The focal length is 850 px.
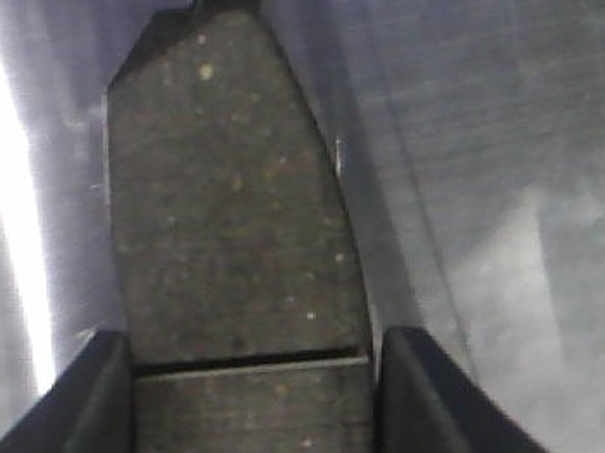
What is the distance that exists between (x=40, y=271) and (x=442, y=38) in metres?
0.151

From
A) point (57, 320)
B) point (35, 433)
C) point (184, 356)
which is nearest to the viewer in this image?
point (35, 433)

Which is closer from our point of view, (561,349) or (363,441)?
(363,441)

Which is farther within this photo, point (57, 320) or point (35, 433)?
point (57, 320)

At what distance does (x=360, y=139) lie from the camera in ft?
0.904

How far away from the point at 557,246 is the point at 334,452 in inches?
7.00

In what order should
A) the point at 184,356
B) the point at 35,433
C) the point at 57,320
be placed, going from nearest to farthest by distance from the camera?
the point at 35,433 → the point at 184,356 → the point at 57,320

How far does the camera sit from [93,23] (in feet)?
0.901

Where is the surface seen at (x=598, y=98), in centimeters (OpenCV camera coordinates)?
(9.7, -4.2, 28.3)

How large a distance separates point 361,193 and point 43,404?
0.188 metres

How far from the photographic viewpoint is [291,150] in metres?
0.116

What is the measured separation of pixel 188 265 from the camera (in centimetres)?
11.6

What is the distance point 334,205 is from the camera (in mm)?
117

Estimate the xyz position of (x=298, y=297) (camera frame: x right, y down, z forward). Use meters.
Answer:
(-0.001, 0.010, 0.115)

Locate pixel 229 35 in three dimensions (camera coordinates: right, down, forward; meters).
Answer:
(-0.010, -0.026, 0.114)

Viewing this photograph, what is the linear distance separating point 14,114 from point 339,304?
0.617 ft

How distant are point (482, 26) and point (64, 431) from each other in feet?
0.754

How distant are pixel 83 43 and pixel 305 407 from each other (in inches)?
7.63

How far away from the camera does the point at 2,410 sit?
0.256 metres

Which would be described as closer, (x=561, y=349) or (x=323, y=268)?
(x=323, y=268)

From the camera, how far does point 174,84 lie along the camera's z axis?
11.5 centimetres

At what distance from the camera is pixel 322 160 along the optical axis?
0.385 feet

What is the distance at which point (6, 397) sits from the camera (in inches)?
10.10
